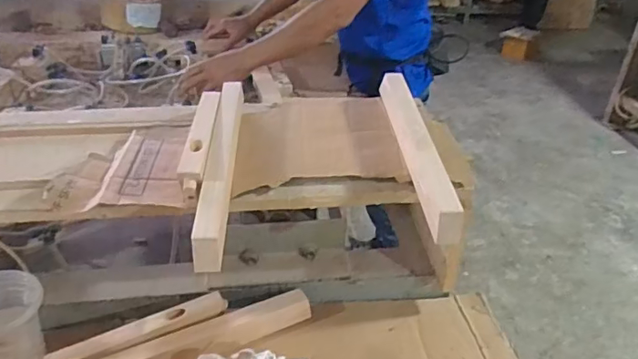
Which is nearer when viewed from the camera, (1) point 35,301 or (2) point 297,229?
(1) point 35,301

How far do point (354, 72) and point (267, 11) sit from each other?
0.392 metres

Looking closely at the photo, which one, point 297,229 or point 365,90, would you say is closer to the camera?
point 297,229

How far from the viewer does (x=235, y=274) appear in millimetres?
895

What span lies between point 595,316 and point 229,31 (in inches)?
65.49

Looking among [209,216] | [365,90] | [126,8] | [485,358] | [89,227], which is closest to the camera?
[209,216]

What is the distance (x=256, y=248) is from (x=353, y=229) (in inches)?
57.66

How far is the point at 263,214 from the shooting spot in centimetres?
91.1

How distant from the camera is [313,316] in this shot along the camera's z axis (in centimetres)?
88.4

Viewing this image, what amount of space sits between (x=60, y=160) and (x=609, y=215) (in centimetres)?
243.2

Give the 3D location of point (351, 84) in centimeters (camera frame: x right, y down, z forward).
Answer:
(9.9, -29.0, 159.2)

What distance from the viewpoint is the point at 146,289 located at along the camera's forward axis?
34.67 inches

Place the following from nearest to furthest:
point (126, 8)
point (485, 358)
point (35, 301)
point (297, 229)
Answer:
point (35, 301) < point (485, 358) < point (297, 229) < point (126, 8)

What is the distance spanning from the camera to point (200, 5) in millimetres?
2022

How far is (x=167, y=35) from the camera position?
5.723 ft

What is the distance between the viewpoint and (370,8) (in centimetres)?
137.1

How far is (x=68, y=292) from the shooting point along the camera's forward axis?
0.874m

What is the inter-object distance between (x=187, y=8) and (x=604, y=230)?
2053 millimetres

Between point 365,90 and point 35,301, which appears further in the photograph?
point 365,90

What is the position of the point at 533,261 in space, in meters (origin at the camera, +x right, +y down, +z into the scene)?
(0.900, 0.342, 2.191)

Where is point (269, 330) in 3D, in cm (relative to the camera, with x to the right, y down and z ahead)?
(-8.0, 24.3, 84.3)

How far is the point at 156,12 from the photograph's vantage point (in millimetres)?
1756

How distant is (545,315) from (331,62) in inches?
46.72
